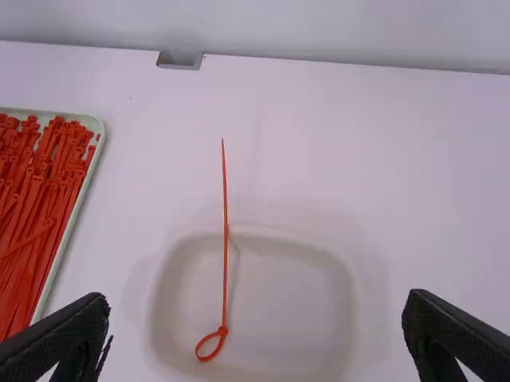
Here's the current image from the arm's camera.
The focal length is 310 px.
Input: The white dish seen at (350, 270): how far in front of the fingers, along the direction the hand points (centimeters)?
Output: Approximately 15.6 cm
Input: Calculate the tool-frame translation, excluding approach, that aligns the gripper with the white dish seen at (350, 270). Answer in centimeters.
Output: Right: 8.5 cm and down: 11.4 cm
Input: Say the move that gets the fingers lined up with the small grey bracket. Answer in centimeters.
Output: Left: 11.4 cm and up: 5.2 cm
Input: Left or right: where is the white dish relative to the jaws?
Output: Right
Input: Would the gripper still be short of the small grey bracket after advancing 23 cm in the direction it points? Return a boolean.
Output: True
